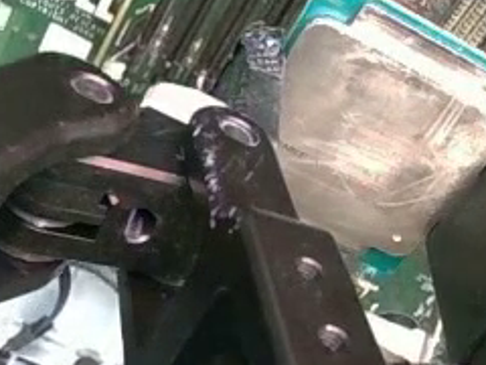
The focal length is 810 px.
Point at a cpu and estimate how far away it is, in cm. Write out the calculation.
Pixel: (381, 122)
Edge pixels: (282, 73), (465, 177)
Size in the image = √((465 − 282)² + (177 − 73)²) = 210 px
True size ≈ 3.9 cm
Distance from the camera = focal length × true size ÷ size in the image = 810 × 3.9 ÷ 210 = 15.0 cm
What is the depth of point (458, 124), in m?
0.142
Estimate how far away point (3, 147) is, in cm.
8.6
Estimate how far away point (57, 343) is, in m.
0.318
